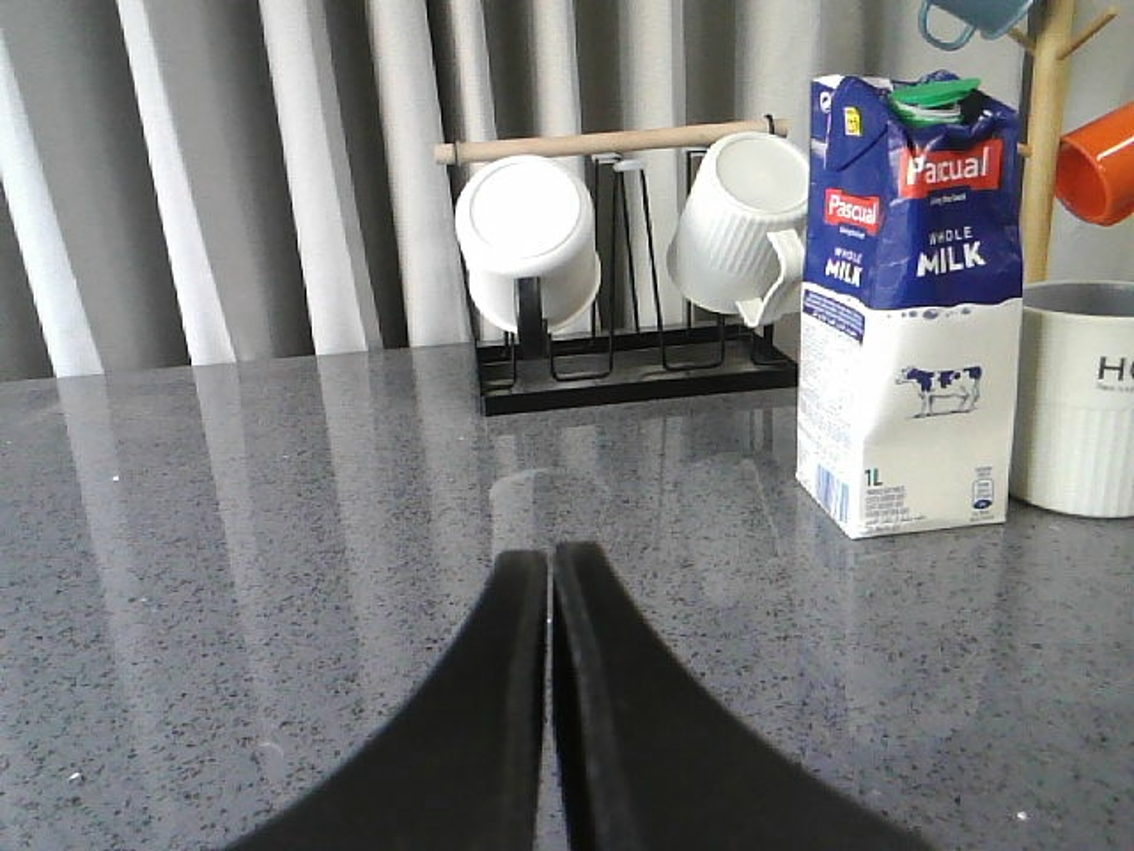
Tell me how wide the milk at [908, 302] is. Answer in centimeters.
10 cm
